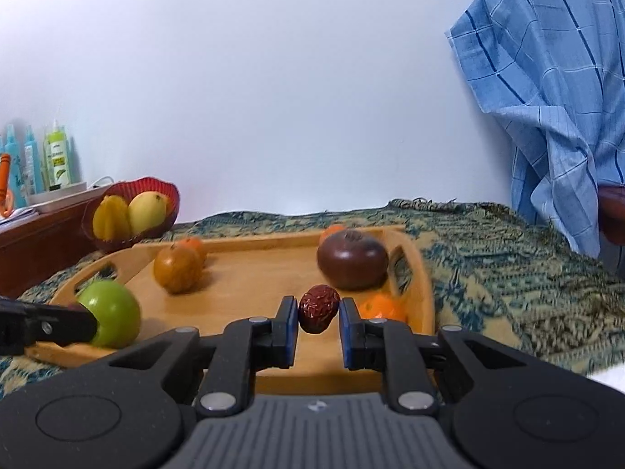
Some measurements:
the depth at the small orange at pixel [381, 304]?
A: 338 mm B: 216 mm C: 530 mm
B
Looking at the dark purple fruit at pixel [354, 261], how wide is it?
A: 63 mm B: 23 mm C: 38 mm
A
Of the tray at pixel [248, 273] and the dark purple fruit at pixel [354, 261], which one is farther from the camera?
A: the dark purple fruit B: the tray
B
